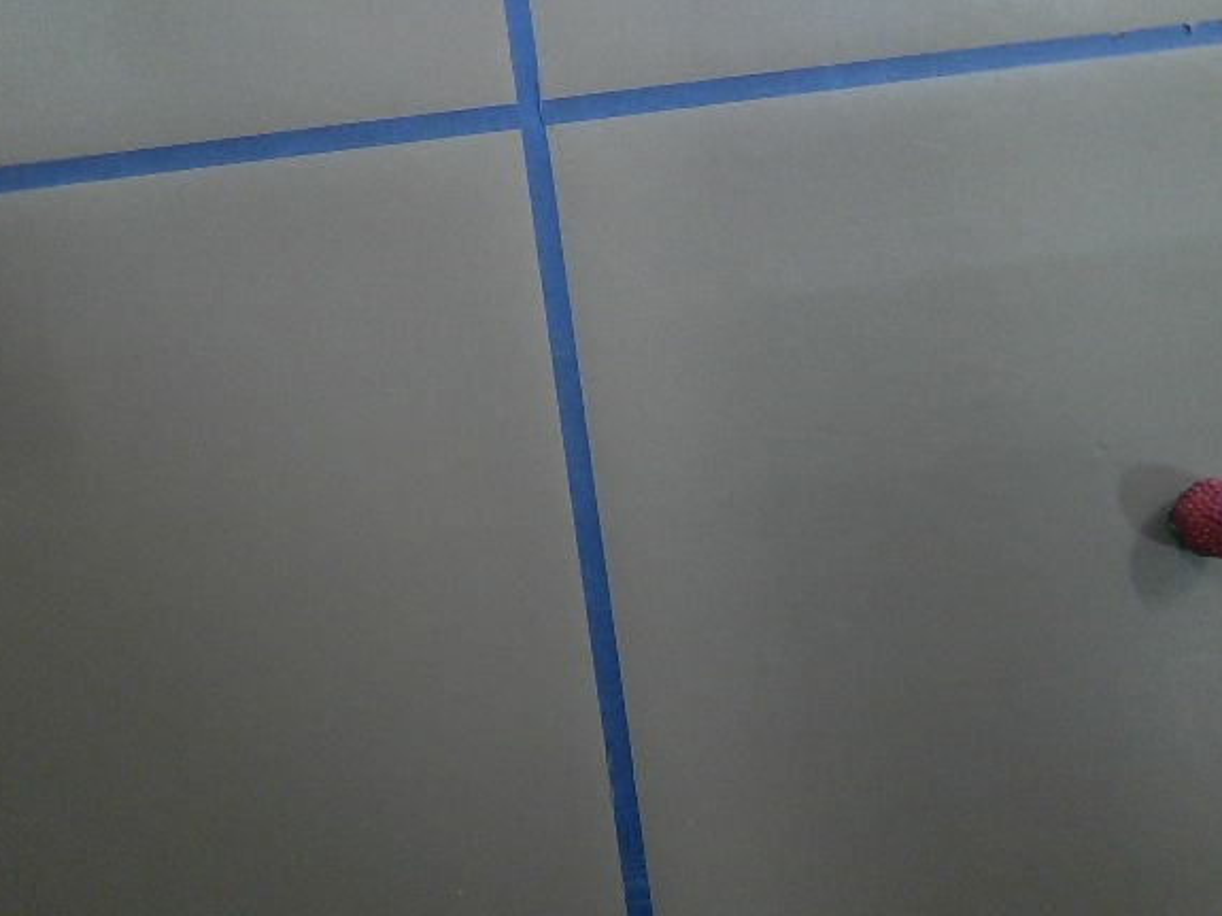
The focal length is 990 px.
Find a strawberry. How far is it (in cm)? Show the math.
Position in the image: (1208, 513)
Edge pixels: (1206, 479), (1206, 555)
Apparent size = 555 − 479 = 76 px
Real size ≈ 3.0 cm
Depth = focal length × real size / apparent size = 990 × 3.0 / 76 = 39.1 cm
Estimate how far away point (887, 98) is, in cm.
39.3
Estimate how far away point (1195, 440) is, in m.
0.40
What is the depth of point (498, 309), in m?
0.39
